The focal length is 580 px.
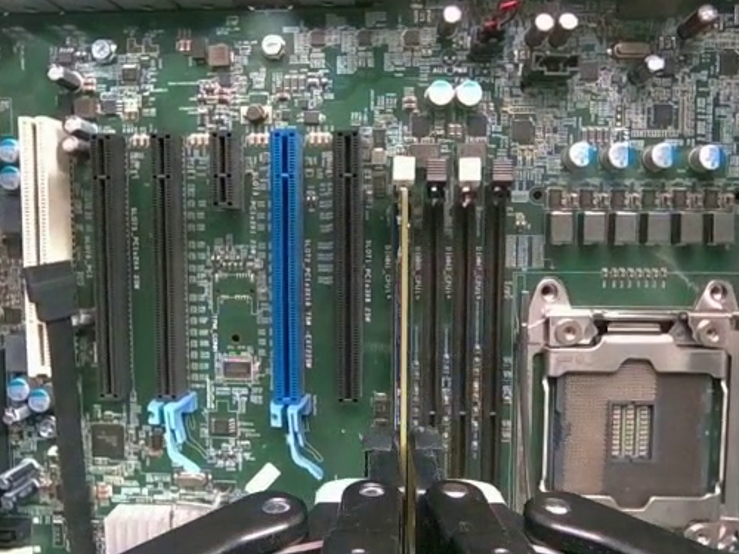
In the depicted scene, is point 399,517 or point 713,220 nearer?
point 399,517

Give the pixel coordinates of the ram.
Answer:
[404,346]

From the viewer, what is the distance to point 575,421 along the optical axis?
7.78 inches

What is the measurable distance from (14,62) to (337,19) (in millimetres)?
114

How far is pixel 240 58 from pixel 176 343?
0.099 m

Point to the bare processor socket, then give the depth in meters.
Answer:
(630, 418), 0.198 meters

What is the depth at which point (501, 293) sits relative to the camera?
0.641 ft

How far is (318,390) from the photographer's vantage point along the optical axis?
0.670ft

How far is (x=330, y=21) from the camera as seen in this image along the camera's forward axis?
193 mm

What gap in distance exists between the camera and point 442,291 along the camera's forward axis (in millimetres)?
196

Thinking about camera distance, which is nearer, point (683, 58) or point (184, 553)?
point (184, 553)

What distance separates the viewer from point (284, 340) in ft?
0.639

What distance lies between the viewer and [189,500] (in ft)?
0.686

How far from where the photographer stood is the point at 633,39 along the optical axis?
189 mm

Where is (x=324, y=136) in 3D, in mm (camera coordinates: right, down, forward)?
(-15, -48, 196)

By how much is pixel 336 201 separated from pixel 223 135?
0.042 metres

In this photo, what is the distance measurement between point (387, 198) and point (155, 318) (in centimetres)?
9.0

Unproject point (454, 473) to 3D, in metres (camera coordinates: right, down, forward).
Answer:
(0.029, 0.067, 0.199)
